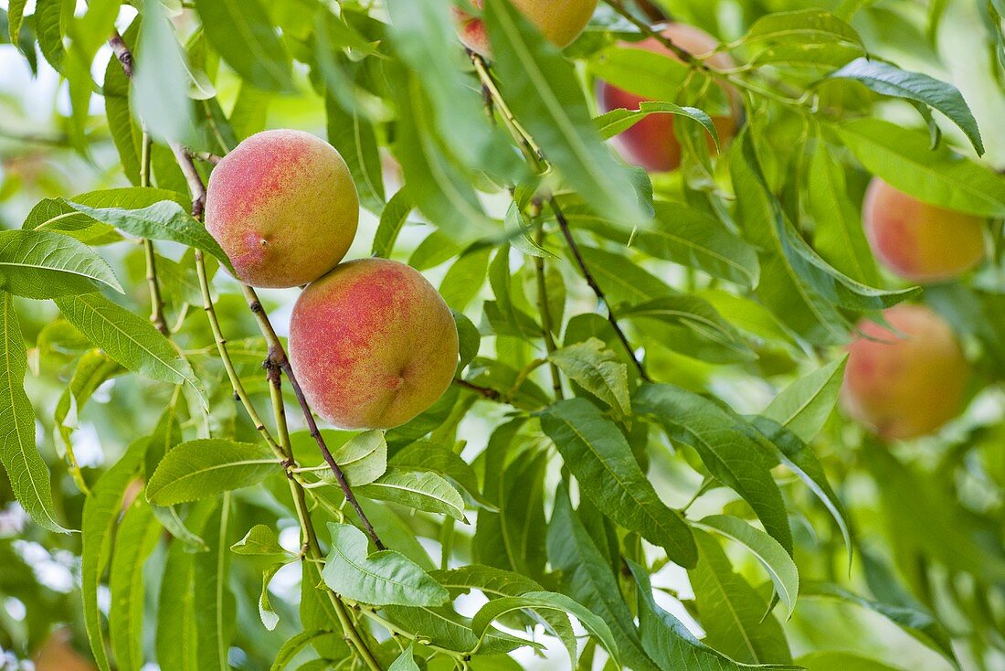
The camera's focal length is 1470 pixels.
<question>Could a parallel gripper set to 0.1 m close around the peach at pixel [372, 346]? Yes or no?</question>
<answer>Yes</answer>
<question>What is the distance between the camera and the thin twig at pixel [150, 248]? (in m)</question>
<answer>~0.635 m</answer>
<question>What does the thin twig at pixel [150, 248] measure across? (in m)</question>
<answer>~0.004 m</answer>
